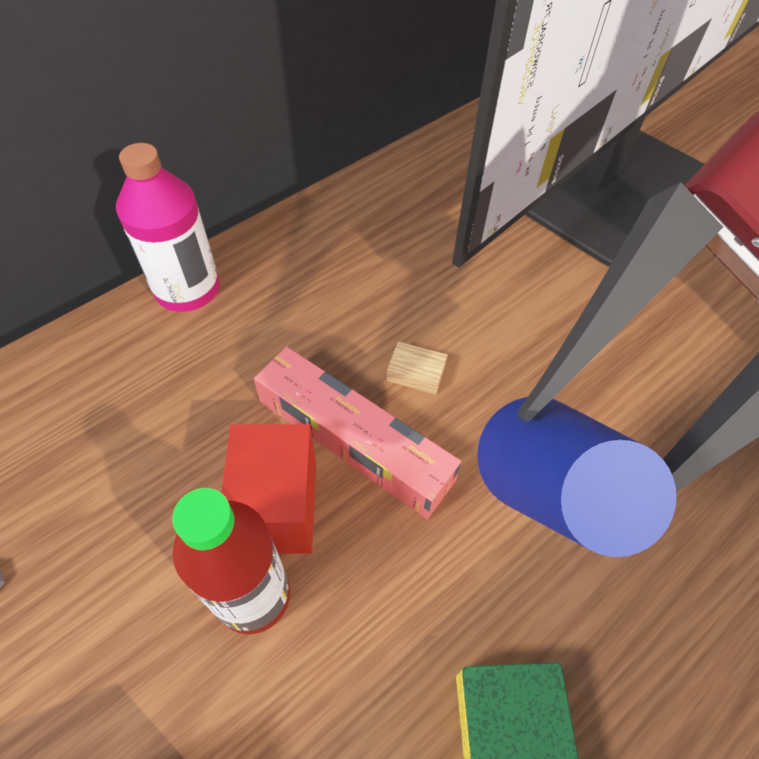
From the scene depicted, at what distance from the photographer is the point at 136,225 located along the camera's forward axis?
0.529 meters

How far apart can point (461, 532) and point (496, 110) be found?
0.319 metres

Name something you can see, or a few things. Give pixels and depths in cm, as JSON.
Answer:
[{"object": "box", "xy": [358, 431], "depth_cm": 50.9}]

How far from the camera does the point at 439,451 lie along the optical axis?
1.642 feet

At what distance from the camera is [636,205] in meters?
0.706

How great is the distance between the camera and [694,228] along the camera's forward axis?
27.9cm

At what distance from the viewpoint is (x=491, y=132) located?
1.394ft

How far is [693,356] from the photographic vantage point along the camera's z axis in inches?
23.88

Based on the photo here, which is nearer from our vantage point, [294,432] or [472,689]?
[472,689]

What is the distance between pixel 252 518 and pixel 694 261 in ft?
1.835

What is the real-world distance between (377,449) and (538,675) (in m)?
0.198

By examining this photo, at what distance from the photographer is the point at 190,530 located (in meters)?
0.324

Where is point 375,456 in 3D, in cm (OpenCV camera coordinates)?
(-0.3, 6.2, 49.7)

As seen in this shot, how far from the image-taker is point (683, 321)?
0.630 meters

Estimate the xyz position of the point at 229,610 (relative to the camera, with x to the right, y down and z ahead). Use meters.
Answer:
(-0.095, 0.147, 0.394)

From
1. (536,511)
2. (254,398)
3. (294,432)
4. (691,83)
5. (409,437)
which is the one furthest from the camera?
(691,83)

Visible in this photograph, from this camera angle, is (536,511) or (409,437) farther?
(409,437)

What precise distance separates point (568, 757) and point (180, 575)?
10.58 inches
